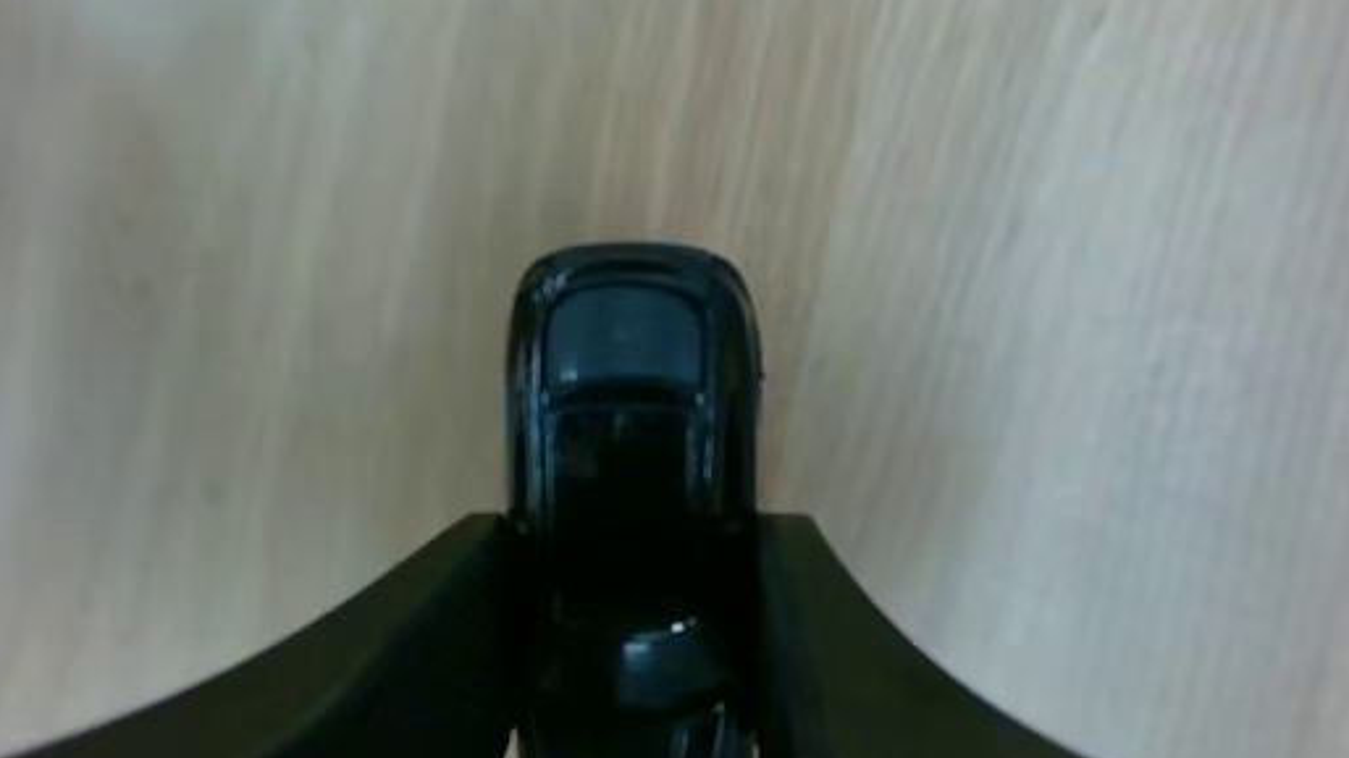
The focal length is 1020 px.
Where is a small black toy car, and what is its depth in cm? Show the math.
Pixel: (631, 352)
Endpoints: (518, 536), (751, 536)
Size in pixels = 751 - 518 = 233 px
Real size ≈ 2.6 cm
Depth = focal length × real size / size in pixels = 1020 × 2.6 / 233 = 11.4 cm
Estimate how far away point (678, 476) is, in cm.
11.1
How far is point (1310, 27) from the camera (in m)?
0.138
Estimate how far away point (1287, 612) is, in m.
0.143
